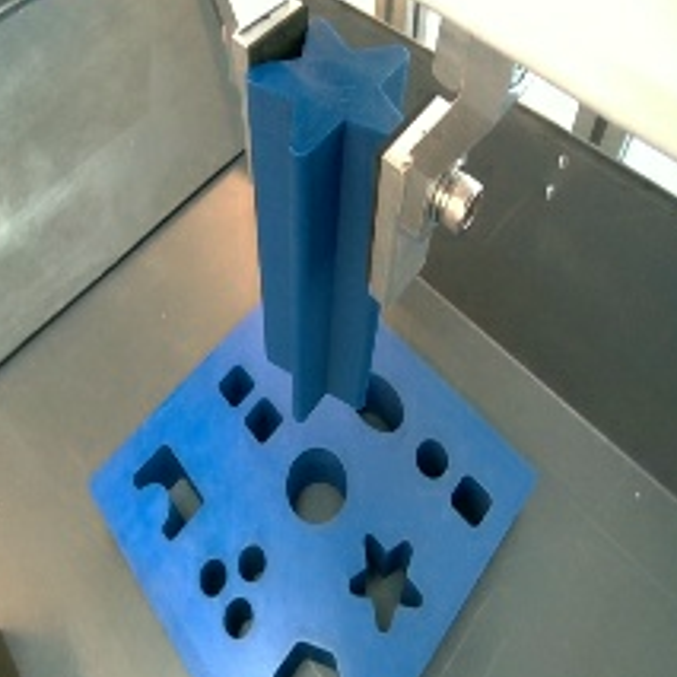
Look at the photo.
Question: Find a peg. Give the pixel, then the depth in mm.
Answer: [316, 230], 131 millimetres

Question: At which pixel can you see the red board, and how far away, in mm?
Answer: can't see any red board

